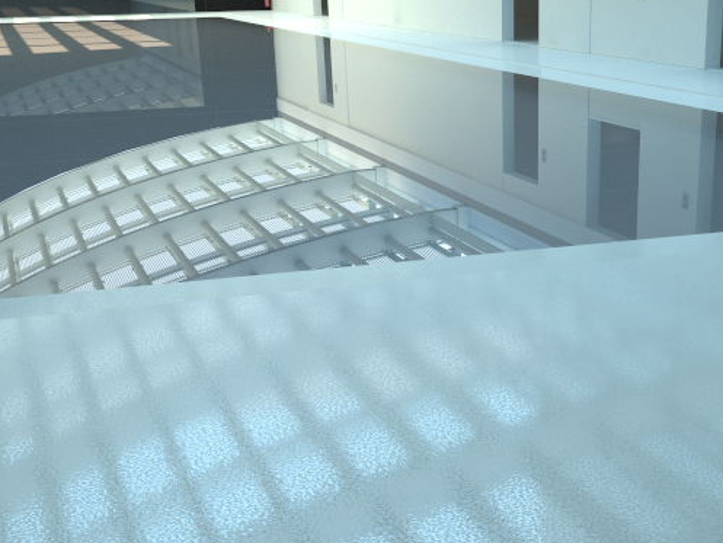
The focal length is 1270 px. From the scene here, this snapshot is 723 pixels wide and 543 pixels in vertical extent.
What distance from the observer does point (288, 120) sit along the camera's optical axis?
43.3 feet

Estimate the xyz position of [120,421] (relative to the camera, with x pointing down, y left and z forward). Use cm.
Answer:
(50, 80, 425)

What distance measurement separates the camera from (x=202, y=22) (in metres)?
36.7

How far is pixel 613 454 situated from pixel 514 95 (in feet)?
38.3

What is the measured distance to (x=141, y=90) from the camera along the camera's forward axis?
16758 mm

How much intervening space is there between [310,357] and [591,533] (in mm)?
1897

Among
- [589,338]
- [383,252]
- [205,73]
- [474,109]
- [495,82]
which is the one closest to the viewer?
[589,338]

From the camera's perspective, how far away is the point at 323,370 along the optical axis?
4722 millimetres

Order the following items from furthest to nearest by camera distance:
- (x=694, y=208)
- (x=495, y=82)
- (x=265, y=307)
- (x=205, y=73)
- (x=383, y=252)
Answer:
(x=205, y=73) > (x=495, y=82) > (x=694, y=208) > (x=383, y=252) > (x=265, y=307)

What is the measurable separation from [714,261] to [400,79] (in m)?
11.6

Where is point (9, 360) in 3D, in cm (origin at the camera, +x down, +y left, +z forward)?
(35, 134, 502)

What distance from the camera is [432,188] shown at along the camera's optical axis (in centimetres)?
891

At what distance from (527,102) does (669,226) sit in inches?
278

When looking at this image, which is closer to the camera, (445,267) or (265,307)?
(265,307)

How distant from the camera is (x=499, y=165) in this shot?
32.4ft

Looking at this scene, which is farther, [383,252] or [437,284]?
[383,252]

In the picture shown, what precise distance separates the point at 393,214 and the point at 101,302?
2.48m

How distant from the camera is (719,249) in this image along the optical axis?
6.50m

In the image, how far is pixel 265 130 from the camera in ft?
40.8

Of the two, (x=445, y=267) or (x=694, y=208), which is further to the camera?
(x=694, y=208)

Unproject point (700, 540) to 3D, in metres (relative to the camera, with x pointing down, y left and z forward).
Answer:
(0.67, -0.86, 3.13)

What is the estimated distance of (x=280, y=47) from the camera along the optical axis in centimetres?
2502

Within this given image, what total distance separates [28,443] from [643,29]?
1634 cm
